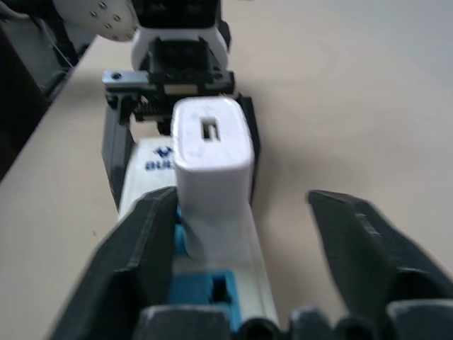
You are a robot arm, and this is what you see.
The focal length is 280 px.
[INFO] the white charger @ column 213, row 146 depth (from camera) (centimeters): 9.7
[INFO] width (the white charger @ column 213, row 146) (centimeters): 2.5
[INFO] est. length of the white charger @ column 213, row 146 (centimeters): 6.6
